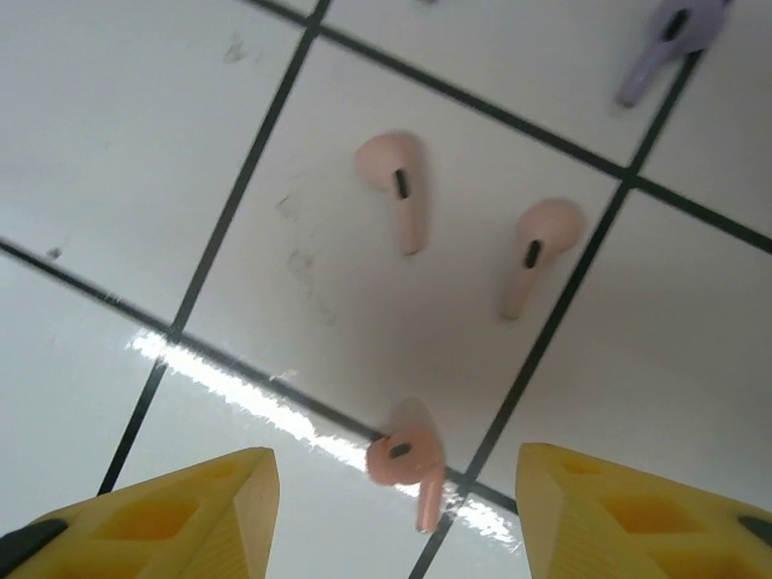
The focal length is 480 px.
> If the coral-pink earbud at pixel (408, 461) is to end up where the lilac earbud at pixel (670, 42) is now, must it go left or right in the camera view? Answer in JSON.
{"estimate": "right"}
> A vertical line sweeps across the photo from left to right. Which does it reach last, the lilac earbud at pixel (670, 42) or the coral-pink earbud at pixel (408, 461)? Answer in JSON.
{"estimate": "the lilac earbud"}
